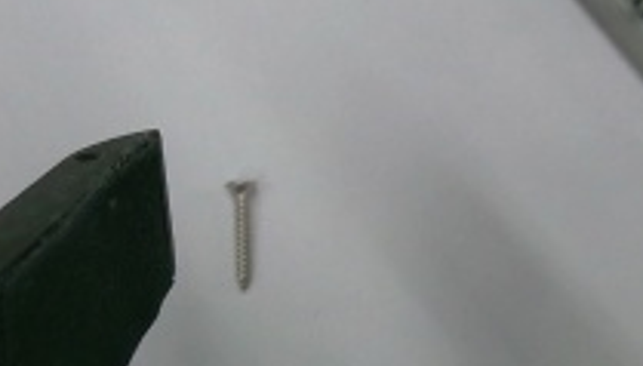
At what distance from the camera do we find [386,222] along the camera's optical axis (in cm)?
15.8

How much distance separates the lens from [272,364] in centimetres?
15.4

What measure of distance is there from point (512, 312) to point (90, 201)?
105mm

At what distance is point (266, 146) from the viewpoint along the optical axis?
0.534 feet

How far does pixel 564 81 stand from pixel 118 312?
0.398 feet

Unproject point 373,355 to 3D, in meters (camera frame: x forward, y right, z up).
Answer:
(0.153, 0.012, -0.038)

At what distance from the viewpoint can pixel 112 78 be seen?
16.8 cm

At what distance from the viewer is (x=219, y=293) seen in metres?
0.158

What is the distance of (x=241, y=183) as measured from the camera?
15.9 cm

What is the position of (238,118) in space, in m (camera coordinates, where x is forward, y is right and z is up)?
(0.164, -0.019, 0.016)

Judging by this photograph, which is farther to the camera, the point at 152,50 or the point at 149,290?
the point at 152,50

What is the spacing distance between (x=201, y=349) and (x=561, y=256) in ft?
0.276

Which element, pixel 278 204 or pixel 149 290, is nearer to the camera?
pixel 149 290

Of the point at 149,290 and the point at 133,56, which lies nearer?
the point at 149,290

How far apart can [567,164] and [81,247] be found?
0.118 m

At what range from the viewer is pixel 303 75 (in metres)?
0.165

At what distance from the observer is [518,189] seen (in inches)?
6.19

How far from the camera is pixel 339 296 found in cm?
15.6

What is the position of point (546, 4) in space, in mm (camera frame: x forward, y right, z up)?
(165, 58, 46)

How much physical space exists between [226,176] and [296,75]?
0.030 m

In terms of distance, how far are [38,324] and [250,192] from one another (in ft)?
0.304
